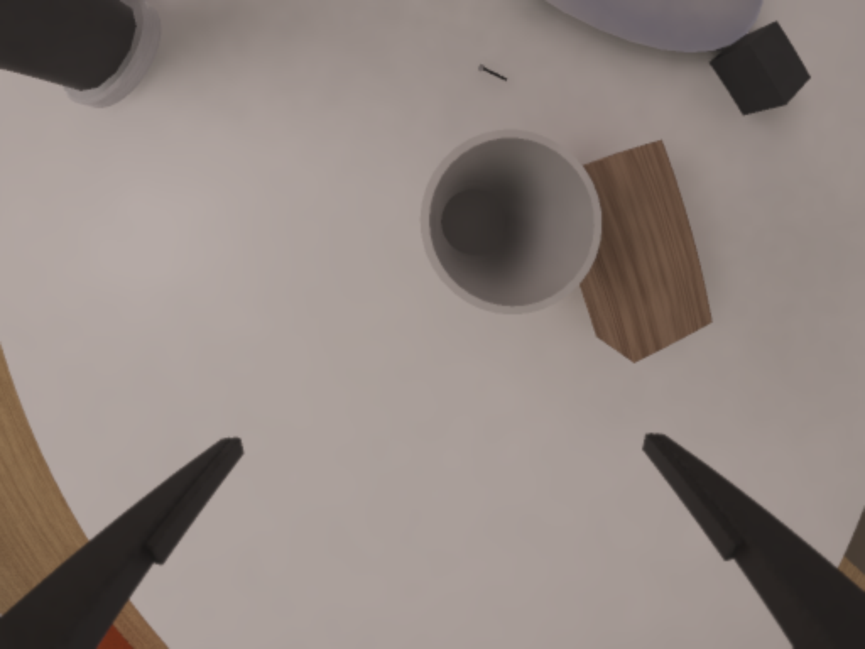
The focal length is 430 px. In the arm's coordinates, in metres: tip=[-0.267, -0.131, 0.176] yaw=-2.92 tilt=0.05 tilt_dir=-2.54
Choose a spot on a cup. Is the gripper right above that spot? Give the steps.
Cup: at (511, 222)
Spot straight below the gripper: (427, 305)
Gap right in the picture ≈ 0.050 m
Gap up in the picture ≈ 0.051 m
Picture right, in the arm's axes = (cos(yaw), sin(yaw)) = (cos(-2.92), sin(-2.92)) = (-0.976, -0.220)
Picture up, in the arm's axes = (-sin(yaw), cos(yaw)) = (0.220, -0.976)
Move = gap right × picture right + gap up × picture up = 0.050 × (-0.976, -0.220) + 0.051 × (0.220, -0.976) = (-0.038, -0.061) m
Target = tip + move = (-0.267, -0.131) + (-0.038, -0.061) = (-0.305, -0.192) m
Length of the move = √((-0.038)² + (-0.061)²) = 0.072 m
Lined up (within 0.02 m)? 0.072 ≥ 0.02, so no
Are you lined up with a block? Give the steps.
Block: at (642, 256)
Spot straight below the gripper: (427, 305)
Gap right in the picture ≈ 0.113 m
Gap up in the picture ≈ 0.036 m
Picture right, in the arm's axes = (cos(yaw), sin(yaw)) = (cos(-2.92), sin(-2.92)) = (-0.976, -0.220)
Picture up, in the arm's axes = (-sin(yaw), cos(yaw)) = (0.220, -0.976)
Move = gap right × picture right + gap up × picture up = 0.113 × (-0.976, -0.220) + 0.036 × (0.220, -0.976) = (-0.102, -0.060) m
Target = tip + move = (-0.267, -0.131) + (-0.102, -0.060) = (-0.369, -0.191) m
Length of the move = √((-0.102)² + (-0.060)²) = 0.118 m
Lined up (within 0.02 m)? 0.118 ≥ 0.02, so no
